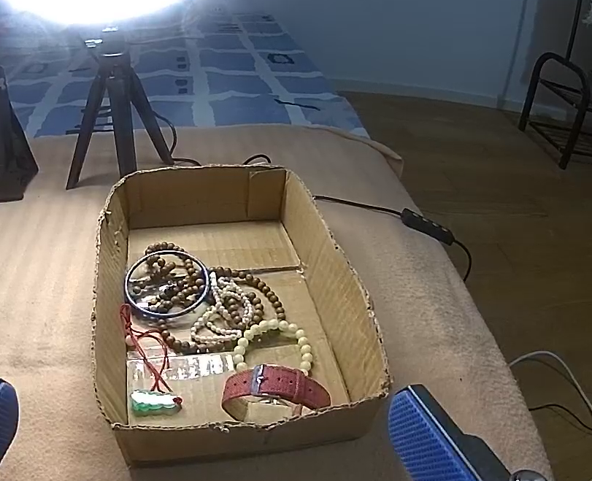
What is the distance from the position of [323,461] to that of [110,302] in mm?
188

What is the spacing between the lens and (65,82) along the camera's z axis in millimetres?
793

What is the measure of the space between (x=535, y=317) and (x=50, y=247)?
93.7cm

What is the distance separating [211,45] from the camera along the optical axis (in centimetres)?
106.0

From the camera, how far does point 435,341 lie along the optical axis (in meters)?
0.366

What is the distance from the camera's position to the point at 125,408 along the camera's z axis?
0.874 feet

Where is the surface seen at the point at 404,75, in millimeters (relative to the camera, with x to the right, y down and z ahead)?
(495, -703, 1824)

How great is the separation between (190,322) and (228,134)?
1.145 feet

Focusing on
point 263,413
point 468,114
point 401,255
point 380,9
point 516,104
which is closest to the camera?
point 263,413

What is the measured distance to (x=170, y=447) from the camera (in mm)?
224

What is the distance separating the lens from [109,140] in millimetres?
572

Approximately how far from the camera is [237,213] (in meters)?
0.449

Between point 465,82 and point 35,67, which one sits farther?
point 465,82

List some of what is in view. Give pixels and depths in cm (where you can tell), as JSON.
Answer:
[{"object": "red string", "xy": [155, 368]}, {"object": "cardboard box", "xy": [350, 285], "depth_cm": 32.8}, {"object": "red watch strap", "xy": [277, 387], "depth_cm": 24.0}, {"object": "small black tripod", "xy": [120, 114], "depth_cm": 40.9}, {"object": "dark bangle", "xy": [167, 288]}, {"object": "little green charm", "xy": [156, 405], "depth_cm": 27.2}]

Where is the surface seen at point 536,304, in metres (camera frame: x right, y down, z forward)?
(0.564, 0.138, 0.924)

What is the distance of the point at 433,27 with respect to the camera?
5.584 ft

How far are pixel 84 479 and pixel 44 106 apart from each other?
2.273 feet

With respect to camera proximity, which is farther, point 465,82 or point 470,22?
point 465,82
